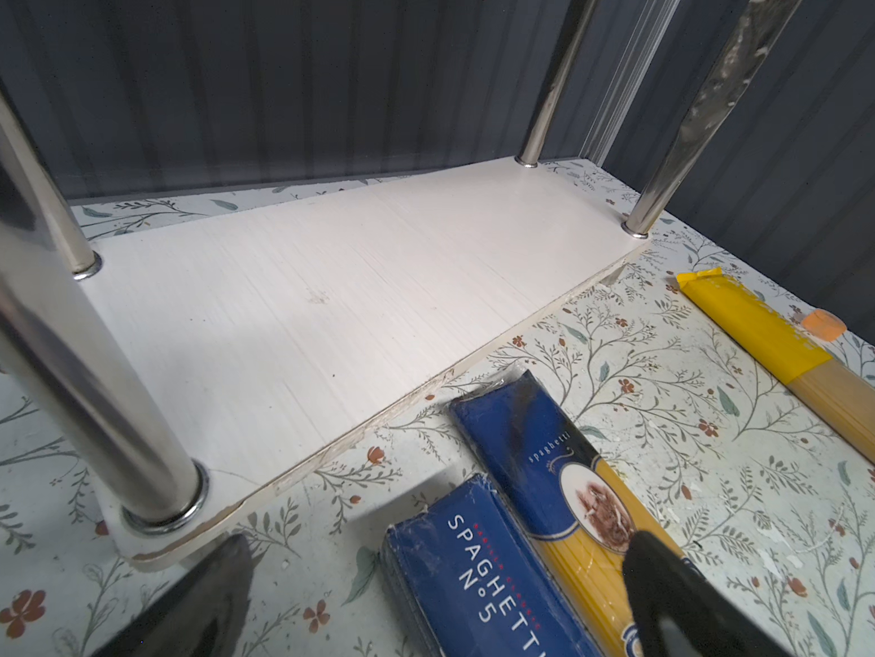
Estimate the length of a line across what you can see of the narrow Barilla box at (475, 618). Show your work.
Physical size ≈ 7.0 cm
Edges: (428, 649), (547, 572)
Size in pixels = √((547 − 428)² + (649 − 572)²) = 142 px
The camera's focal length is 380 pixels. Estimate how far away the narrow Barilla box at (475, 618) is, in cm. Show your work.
Distance from the camera = focal length × physical size / size in pixels = 380 × 7.0 / 142 = 18.7 cm
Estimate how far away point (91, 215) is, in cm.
34.9
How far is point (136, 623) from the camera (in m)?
0.07
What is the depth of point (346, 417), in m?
0.20
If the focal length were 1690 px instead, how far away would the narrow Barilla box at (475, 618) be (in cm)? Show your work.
Distance from the camera = focal length × physical size / size in pixels = 1690 × 7.0 / 142 = 83.3 cm
